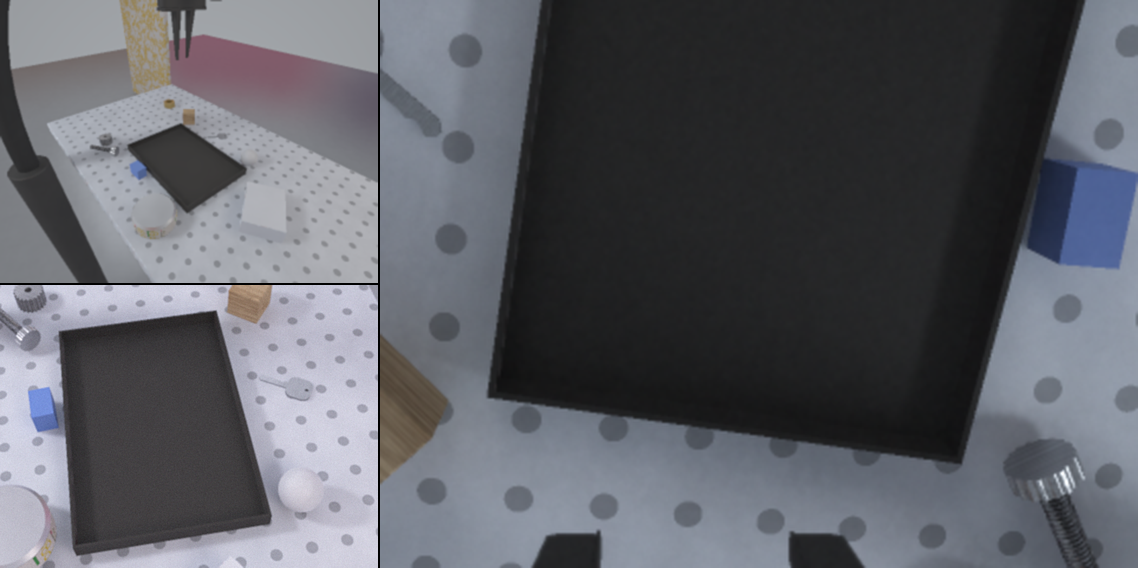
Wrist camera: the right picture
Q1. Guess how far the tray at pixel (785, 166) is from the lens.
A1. Approximately 14.1 inches

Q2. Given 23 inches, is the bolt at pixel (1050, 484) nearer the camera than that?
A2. Yes

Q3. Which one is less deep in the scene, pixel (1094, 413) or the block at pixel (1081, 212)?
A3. The block at pixel (1081, 212)

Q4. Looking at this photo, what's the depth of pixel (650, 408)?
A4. Approximately 14.3 inches

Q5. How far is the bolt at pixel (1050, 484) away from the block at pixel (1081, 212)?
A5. Approximately 4.2 inches

